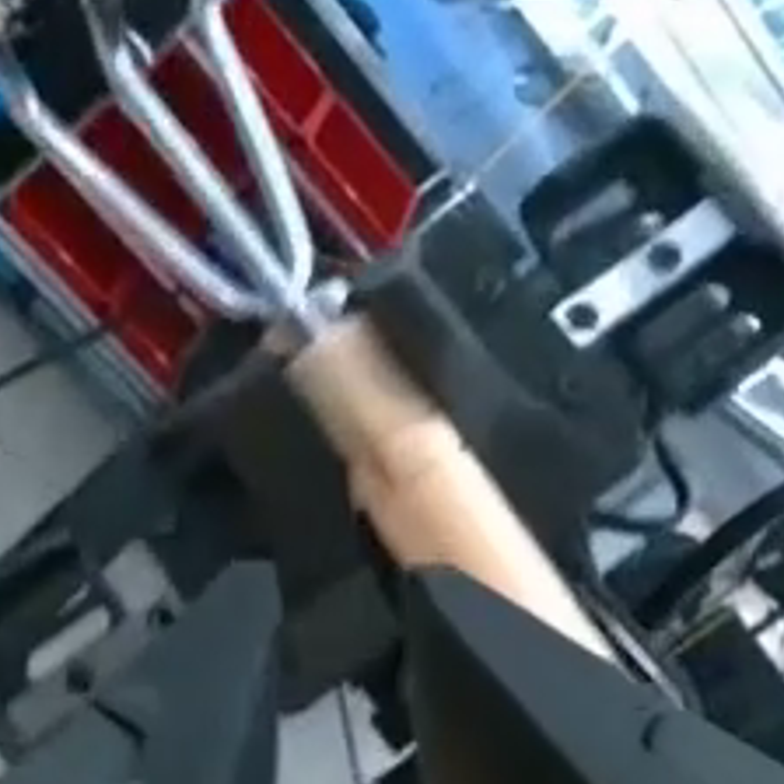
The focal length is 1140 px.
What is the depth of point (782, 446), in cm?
580.4
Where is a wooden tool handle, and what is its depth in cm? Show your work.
Position in the image: (425, 491)
Opposite edges: (387, 549), (490, 476)
Span in pixels = sqrt((490 - 387)^2 + (549 - 476)^2) = 126 px
True span ≈ 1.8 cm
Distance from the camera = focal length * true span / span in pixels = 1140 * 1.8 / 126 = 16.3 cm
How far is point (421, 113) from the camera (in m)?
4.798
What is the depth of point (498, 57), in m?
4.828
